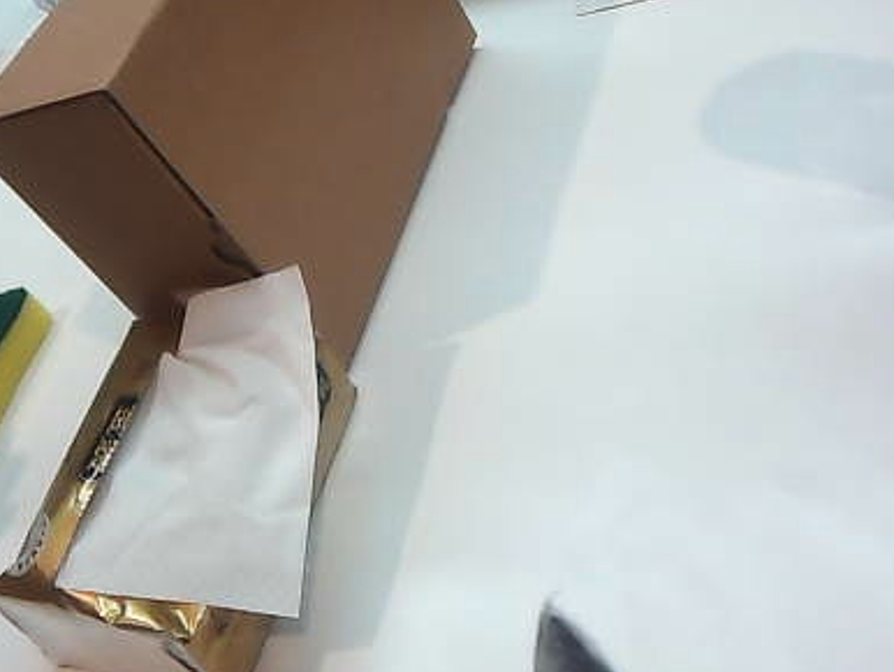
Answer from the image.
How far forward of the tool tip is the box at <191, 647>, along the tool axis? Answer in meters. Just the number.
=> 0.162
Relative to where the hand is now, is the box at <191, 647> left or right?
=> left
